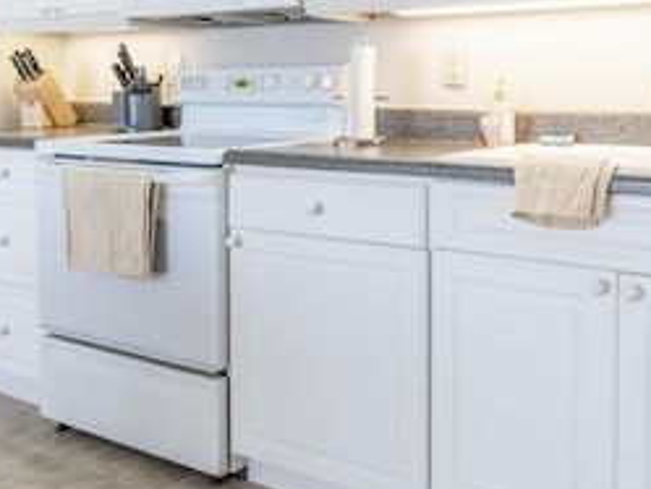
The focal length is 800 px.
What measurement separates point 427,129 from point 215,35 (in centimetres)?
107

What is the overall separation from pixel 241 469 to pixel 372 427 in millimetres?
561

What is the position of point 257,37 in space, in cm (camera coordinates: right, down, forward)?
(-25, -79, 302)

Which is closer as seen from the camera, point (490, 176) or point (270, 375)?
point (490, 176)

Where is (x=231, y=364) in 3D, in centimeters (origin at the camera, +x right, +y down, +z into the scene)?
(-24, 32, 233)

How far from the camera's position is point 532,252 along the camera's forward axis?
173 cm

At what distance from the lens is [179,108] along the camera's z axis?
3191 millimetres

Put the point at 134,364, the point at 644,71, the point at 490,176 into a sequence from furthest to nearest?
1. the point at 134,364
2. the point at 644,71
3. the point at 490,176

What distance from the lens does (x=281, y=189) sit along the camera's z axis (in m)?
2.15

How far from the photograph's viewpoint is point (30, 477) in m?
2.58

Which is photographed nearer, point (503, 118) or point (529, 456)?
point (529, 456)

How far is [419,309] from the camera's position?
192cm

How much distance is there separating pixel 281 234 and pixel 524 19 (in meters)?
0.97

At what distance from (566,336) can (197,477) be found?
127cm

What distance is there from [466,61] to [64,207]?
4.36ft

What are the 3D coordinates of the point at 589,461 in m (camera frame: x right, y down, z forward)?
(0.56, 0.45, 1.72)

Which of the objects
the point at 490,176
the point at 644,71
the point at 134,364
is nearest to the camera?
the point at 490,176

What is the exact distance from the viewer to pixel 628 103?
7.03 ft

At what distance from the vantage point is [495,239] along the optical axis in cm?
178

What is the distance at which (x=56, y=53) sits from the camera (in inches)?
147

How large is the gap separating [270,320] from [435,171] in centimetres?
65

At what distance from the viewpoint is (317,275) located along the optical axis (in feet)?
6.90

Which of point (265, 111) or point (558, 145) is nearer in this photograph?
point (558, 145)
